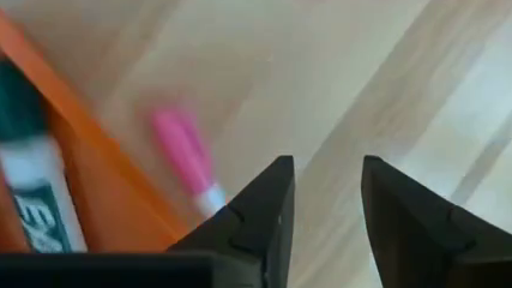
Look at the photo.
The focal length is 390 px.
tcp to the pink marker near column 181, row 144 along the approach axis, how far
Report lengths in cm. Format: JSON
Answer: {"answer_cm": 3.6}
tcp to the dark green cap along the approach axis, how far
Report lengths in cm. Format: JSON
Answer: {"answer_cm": 1.8}
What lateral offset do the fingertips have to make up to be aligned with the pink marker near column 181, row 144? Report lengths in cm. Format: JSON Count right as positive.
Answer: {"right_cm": -5.3}
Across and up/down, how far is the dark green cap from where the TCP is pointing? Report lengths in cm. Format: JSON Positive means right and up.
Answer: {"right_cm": -10.0, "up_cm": 1.9}
